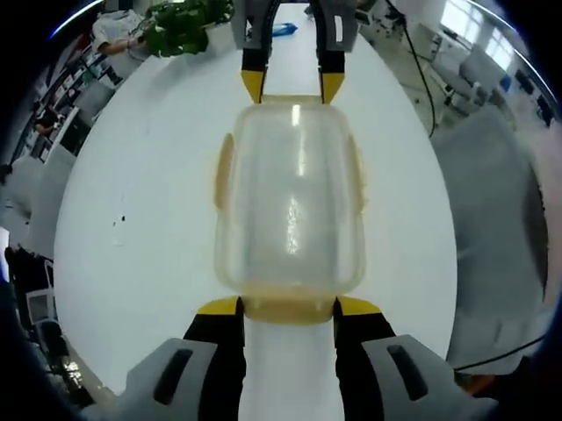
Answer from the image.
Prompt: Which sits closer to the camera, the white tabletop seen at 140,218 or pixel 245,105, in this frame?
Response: white tabletop seen at 140,218

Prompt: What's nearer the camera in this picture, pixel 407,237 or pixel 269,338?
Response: pixel 269,338

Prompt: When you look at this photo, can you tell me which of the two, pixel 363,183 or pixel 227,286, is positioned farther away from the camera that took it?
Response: pixel 363,183

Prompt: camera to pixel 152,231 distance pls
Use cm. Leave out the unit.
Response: 24.0

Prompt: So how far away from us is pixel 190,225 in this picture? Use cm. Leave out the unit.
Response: 24.0

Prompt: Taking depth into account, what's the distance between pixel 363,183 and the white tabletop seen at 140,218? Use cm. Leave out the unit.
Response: 36.1

